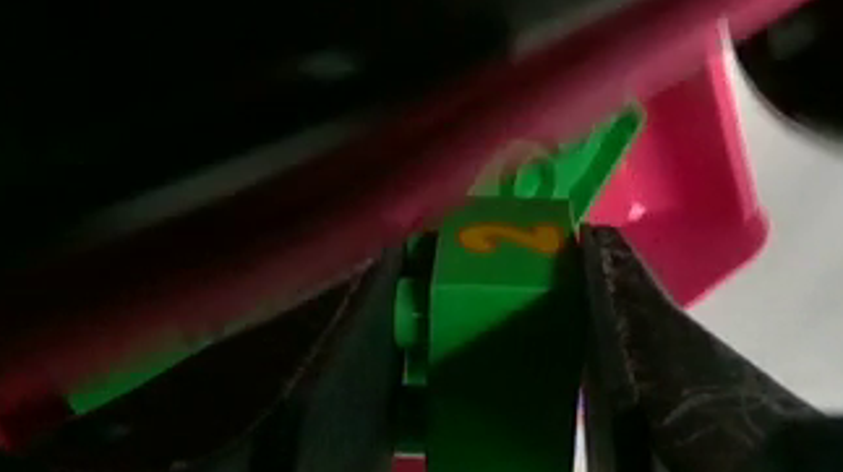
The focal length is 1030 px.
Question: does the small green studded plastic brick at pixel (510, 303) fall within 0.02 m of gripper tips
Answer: no

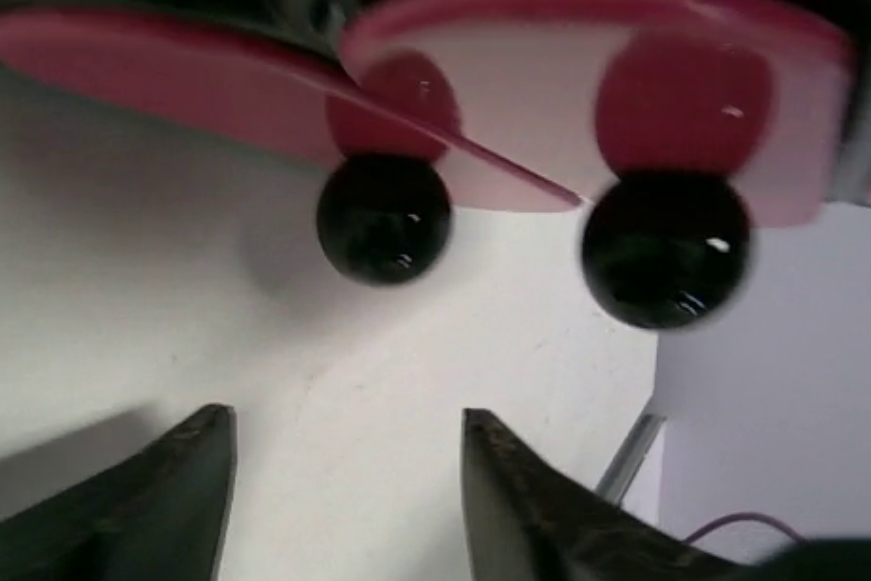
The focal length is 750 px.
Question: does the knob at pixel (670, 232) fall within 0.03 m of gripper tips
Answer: no

